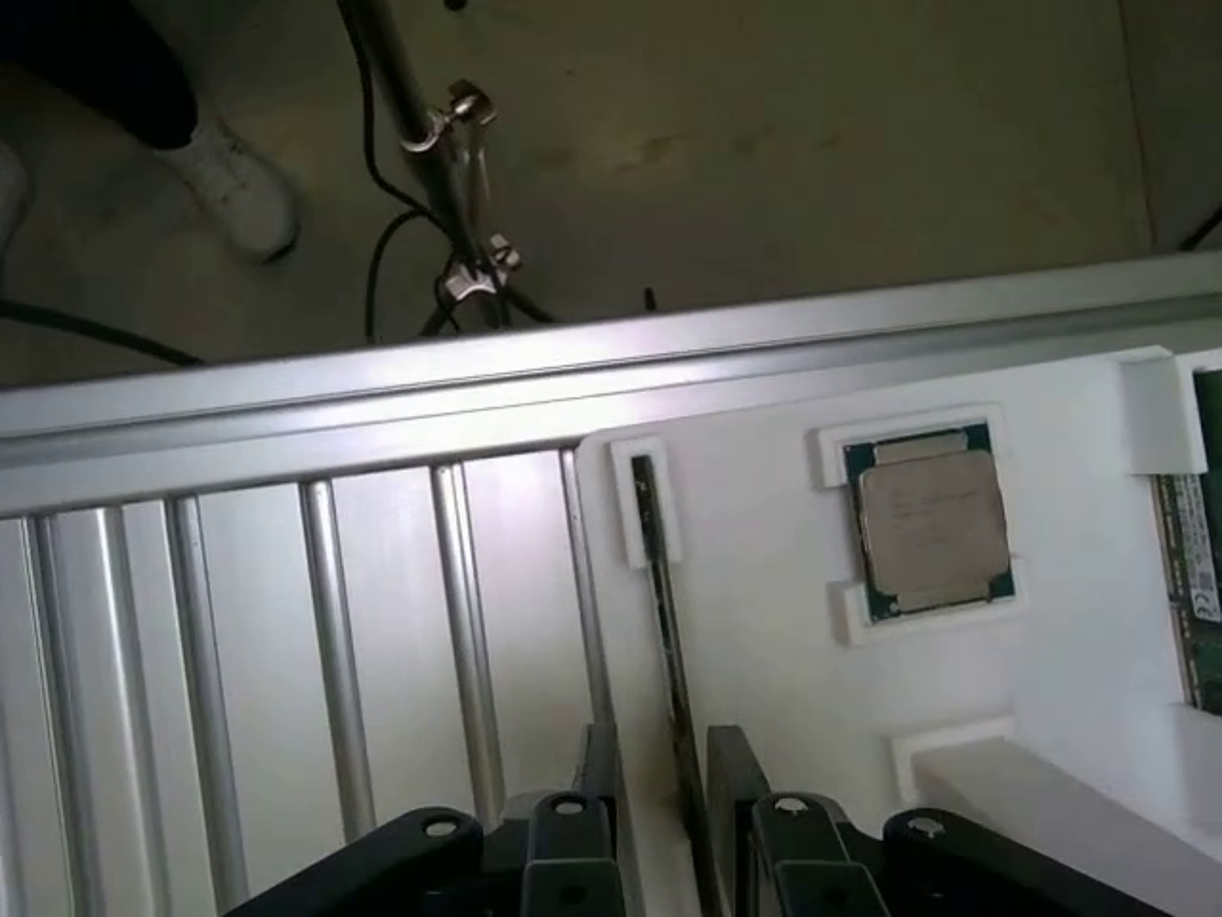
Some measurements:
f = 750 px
Where along the depth axis is the square silver processor at [930, 507], counting from the camera? [centimeters] A rough figure will do. Reply in plain English. The square silver processor at [930, 507] sits about 22 cm away.
Can you estimate how wide the square silver processor at [930, 507] actually is? [centimeters] A rough figure will do. Reply in plain English. 4 cm wide.
